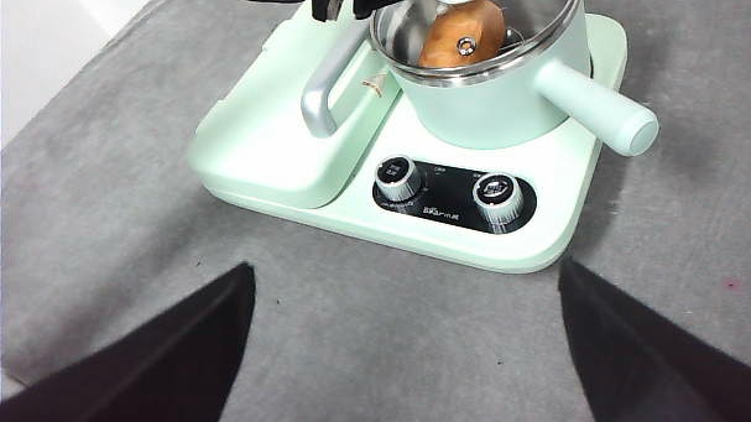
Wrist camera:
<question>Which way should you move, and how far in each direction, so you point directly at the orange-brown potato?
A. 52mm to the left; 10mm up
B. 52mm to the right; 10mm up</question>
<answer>B</answer>
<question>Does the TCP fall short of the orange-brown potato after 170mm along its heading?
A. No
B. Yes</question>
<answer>B</answer>
